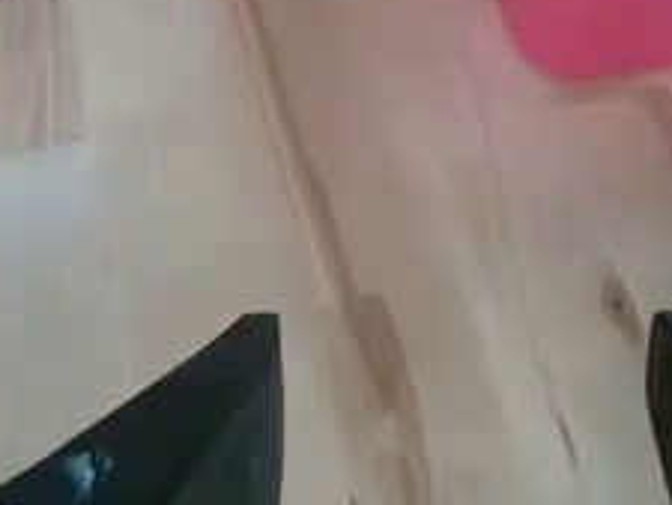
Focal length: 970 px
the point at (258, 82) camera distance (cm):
29.1
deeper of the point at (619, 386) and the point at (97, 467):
point at (619, 386)
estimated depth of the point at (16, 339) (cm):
24.9
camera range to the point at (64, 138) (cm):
27.7
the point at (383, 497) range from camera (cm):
23.4
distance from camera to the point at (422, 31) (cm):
30.4
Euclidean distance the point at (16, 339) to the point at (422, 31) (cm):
15.0
